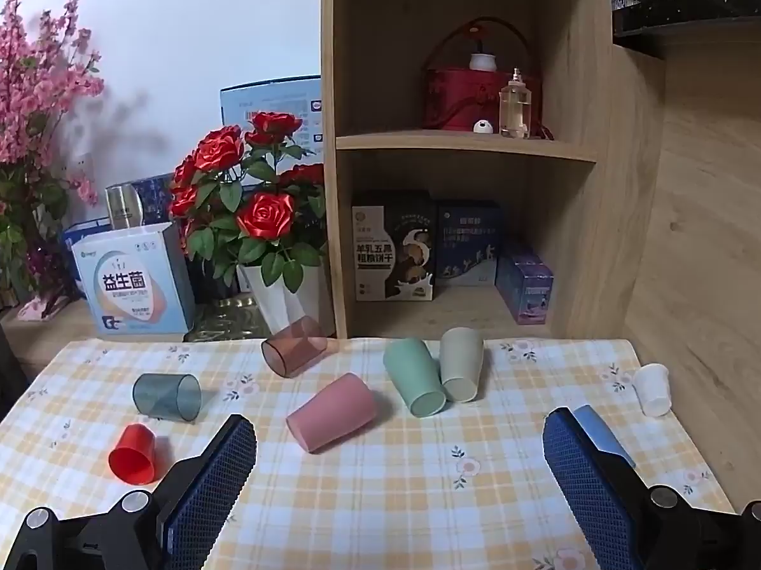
A gripper closing on the pale cup at pixel (461, 362) needs an opening of about 65 millimetres.
Of the two, the green cup at pixel (415, 377) and the blue cup at pixel (603, 434), the farther is the green cup.
Measured point to point, the pale cup at pixel (461, 362) and the blue cup at pixel (603, 434) are 227 millimetres apart.
Of the pale cup at pixel (461, 362) and the pink cup at pixel (333, 413), the one nearer the lens is the pink cup.
In this photo, of the red cup at pixel (133, 454) and the small white cup at pixel (654, 389), the more distant one is the small white cup.
